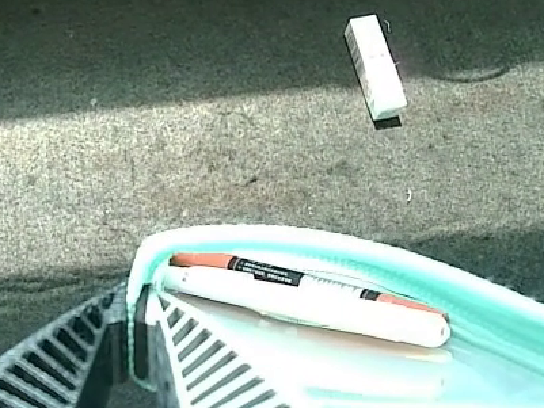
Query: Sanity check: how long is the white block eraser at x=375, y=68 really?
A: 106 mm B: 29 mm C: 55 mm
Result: C
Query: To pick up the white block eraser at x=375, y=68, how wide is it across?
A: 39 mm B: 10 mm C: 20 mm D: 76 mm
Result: C
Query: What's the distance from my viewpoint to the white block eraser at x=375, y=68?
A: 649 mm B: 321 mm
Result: B
